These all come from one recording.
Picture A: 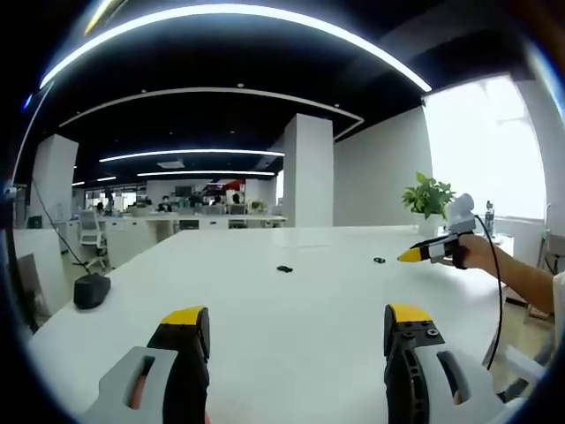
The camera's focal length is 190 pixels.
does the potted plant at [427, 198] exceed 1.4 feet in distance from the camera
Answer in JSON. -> {"value": true}
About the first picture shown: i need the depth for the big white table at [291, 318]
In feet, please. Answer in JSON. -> {"value_ft": 0.6}
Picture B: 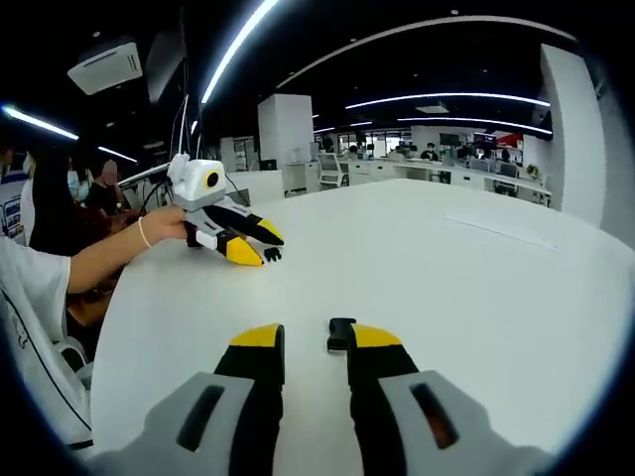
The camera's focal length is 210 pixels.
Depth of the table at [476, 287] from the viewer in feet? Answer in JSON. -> {"value_ft": 0.6}
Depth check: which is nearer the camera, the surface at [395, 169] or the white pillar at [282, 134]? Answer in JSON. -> {"value": "surface at [395, 169]"}
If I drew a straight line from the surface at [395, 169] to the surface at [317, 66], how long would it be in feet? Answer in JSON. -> {"value_ft": 8.8}
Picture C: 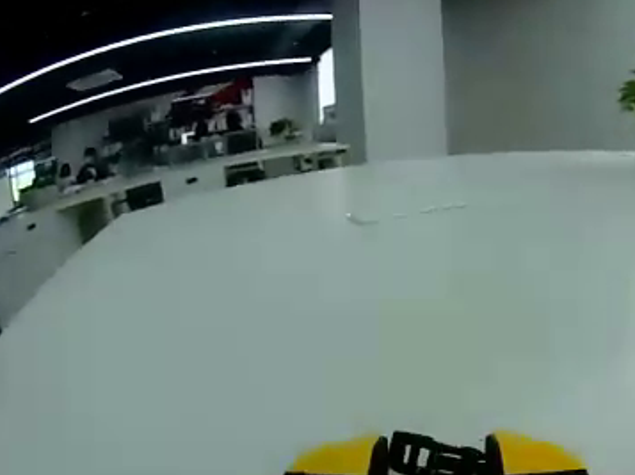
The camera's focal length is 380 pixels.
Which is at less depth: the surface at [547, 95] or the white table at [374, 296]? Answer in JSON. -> {"value": "white table at [374, 296]"}
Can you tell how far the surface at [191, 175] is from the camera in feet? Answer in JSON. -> {"value_ft": 7.6}
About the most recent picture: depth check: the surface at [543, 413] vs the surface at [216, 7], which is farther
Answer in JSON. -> {"value": "surface at [216, 7]"}
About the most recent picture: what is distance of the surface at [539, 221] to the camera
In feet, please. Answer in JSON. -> {"value_ft": 1.2}
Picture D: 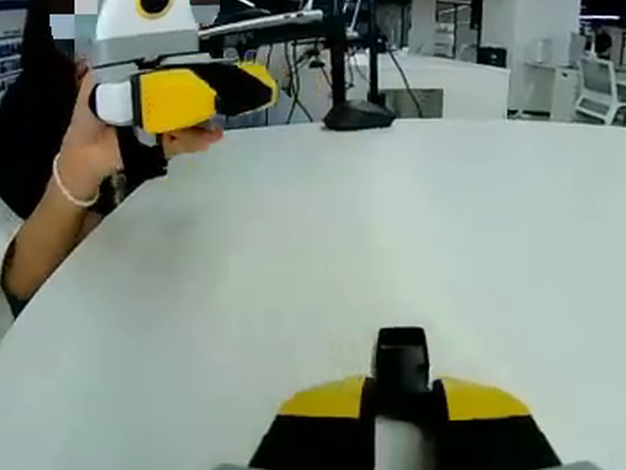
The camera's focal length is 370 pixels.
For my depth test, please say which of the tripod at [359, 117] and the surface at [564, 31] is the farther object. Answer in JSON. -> {"value": "surface at [564, 31]"}
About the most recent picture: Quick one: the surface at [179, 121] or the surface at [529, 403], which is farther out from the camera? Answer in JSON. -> {"value": "surface at [179, 121]"}
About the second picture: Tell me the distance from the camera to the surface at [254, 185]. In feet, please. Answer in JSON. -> {"value_ft": 6.4}
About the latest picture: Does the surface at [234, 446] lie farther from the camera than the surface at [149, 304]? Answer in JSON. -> {"value": false}
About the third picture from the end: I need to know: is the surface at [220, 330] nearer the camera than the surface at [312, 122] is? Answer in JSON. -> {"value": true}
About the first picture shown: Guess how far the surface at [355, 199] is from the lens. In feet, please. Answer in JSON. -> {"value_ft": 11.5}
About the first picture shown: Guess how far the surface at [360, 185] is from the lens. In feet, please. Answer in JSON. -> {"value_ft": 11.0}
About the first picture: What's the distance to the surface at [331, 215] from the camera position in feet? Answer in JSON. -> {"value_ft": 10.8}
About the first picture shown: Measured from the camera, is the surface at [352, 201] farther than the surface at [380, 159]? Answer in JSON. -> {"value": true}
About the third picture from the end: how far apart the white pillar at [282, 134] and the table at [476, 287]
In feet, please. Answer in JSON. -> {"value_ft": 15.7}
